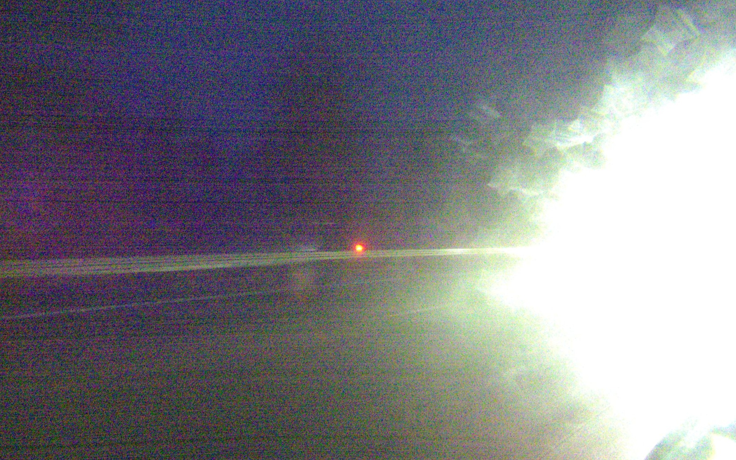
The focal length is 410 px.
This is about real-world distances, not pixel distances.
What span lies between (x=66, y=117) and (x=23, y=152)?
7.27ft

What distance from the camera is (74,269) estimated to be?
999 centimetres

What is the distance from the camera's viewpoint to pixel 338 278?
40.2 feet

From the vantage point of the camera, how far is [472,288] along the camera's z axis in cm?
1052

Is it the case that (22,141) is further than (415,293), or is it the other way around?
(22,141)

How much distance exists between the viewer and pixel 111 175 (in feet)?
118

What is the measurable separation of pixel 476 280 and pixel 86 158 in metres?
13.0

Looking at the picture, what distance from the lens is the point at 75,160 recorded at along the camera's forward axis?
12918mm

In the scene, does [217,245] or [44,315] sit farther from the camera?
[217,245]

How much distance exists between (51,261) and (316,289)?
6565mm

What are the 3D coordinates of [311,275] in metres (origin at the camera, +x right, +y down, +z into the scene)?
(-1.83, 1.43, 13.18)

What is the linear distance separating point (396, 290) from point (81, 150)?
12.3m

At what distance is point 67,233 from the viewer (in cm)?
994

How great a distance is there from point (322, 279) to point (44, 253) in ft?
22.9

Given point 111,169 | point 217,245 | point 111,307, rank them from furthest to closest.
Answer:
1. point 217,245
2. point 111,169
3. point 111,307

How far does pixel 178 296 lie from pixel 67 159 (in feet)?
26.2

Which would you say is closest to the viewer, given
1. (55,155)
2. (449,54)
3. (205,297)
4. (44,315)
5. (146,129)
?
(449,54)

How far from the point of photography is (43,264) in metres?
9.68

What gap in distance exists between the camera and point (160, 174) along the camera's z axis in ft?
162

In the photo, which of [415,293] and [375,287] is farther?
[375,287]

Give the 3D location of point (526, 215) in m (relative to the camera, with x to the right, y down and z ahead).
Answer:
(28.90, -2.59, 75.06)

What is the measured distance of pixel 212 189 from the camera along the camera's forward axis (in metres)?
68.6

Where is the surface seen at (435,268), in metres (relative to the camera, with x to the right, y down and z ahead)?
(2.71, 1.47, 16.25)
